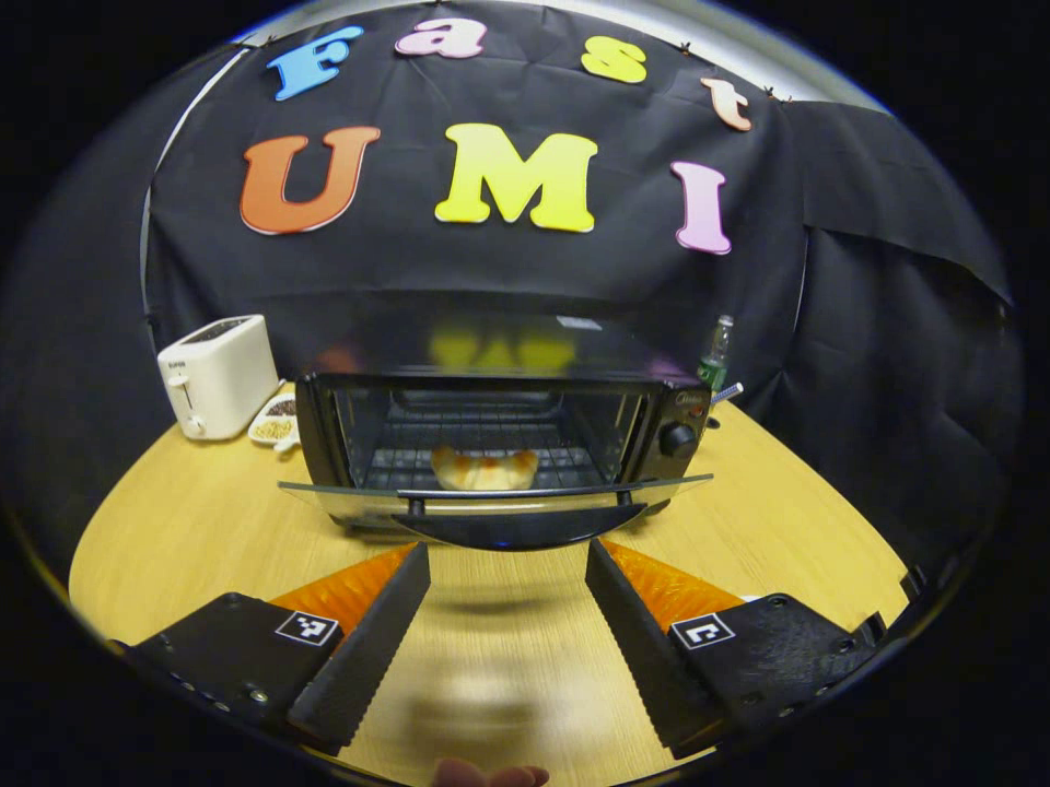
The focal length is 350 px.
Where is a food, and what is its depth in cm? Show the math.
Pixel: (475, 473)
Edges: (432, 467), (535, 472)
Span in pixels = sqrt((535 - 432)^2 + (472 - 467)^2) = 103 px
True span ≈ 8.9 cm
Depth = focal length * true span / span in pixels = 350 * 8.9 / 103 = 30.2 cm
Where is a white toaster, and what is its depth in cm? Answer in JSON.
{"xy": [218, 402], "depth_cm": 33.6}
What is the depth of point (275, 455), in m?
0.36
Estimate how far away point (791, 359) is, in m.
0.79
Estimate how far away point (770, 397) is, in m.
0.87
